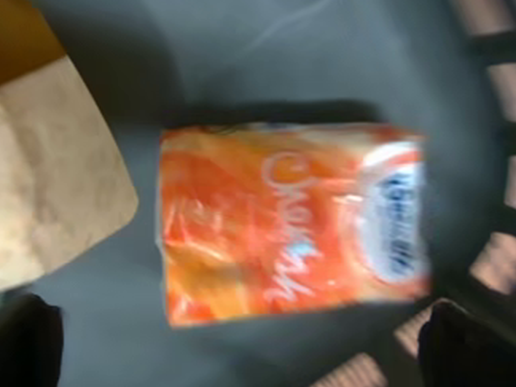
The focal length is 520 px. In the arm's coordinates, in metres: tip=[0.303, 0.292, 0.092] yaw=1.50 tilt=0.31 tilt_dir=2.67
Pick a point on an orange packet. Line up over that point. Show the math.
Orange packet: at (290, 198)
Spot straight below the gripper: (213, 243)
Error right in the picture ≈ 0.020 m
Error up in the picture ≈ 0.012 m
Picture right, in the arm's axes = (cos(yaw), sin(yaw)) = (cos(1.50), sin(1.50)) = (0.071, 0.997)
Picture up, in the arm's axes = (-sin(yaw), cos(yaw)) = (-0.997, 0.071)
Move = error right · picture right + error up · picture up = 0.020 · (0.071, 0.997) + 0.012 · (-0.997, 0.071) = (-0.011, 0.021) m
Goal = tip + move = (0.303, 0.292) + (-0.011, 0.021) = (0.292, 0.313) m
Length of the move = √((-0.011)² + 0.021²) = 0.024 m
Lined up before moving (within 0.02 m)? 0.024 ≥ 0.02, so no
